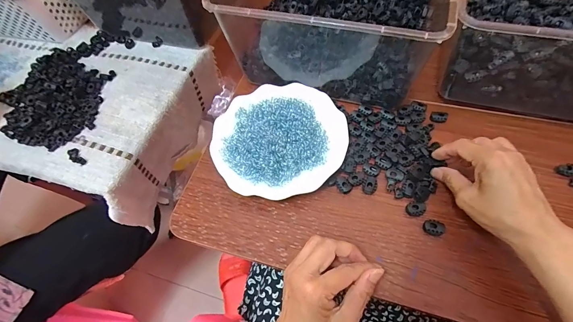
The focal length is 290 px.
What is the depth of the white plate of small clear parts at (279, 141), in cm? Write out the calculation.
Edge pixels: (210, 142), (349, 141)
Real size ≈ 19.7 cm
Size in pixels = √((349 − 210)² + (142 − 141)²) = 139 px
Depth = focal length × real size / size in pixels = 290 × 19.7 / 139 = 41.1 cm
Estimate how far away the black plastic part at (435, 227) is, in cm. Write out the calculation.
Edge pixels: (422, 227), (445, 227)
Real size ≈ 2.7 cm
Size in pixels = 445 − 422 = 23 px
Depth = focal length × real size / size in pixels = 290 × 2.7 / 23 = 34.0 cm
